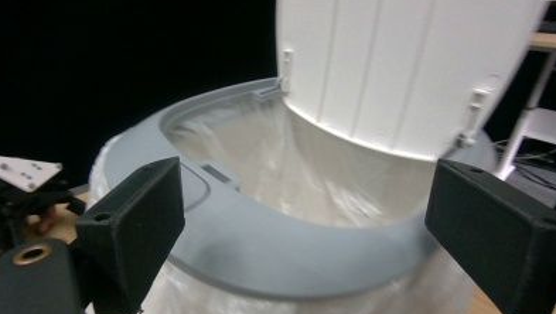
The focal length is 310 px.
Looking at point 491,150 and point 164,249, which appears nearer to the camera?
point 164,249

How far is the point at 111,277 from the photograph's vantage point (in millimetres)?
61

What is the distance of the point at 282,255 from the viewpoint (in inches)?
4.08

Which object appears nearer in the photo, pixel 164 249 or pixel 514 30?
pixel 164 249

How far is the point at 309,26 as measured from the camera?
0.771 ft

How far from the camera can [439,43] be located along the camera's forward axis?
6.90 inches

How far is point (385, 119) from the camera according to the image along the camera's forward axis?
0.694 ft

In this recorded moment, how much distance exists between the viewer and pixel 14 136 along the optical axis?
103.1 centimetres

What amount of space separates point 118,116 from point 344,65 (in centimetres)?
122.3

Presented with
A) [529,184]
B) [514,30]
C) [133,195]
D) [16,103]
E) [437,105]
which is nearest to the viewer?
[133,195]

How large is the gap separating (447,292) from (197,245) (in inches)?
4.42

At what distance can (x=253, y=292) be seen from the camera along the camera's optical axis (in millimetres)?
96

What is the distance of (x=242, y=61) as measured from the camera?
153.0cm

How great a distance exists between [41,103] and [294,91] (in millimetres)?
1150

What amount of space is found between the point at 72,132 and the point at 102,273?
4.293 feet

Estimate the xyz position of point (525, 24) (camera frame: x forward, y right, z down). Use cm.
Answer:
(14.6, 11.7, -6.2)

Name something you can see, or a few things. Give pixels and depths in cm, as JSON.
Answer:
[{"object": "raised lid", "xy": [401, 64], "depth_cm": 19.4}]

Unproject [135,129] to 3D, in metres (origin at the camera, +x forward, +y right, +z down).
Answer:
(0.191, -0.090, -0.017)
